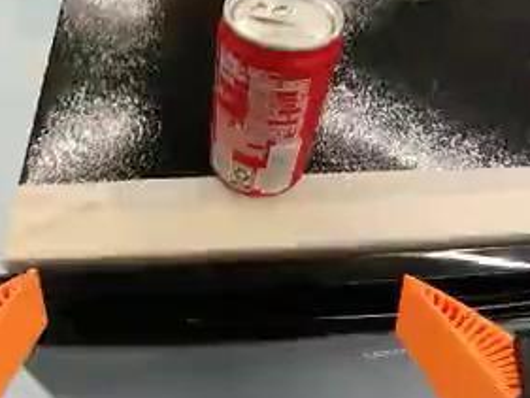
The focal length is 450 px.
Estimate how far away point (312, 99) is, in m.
0.220
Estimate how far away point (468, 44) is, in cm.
38.7
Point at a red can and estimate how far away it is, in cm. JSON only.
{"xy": [274, 89], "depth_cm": 20.8}
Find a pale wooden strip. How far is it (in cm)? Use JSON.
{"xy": [397, 212], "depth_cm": 26.8}
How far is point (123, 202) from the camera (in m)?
0.267
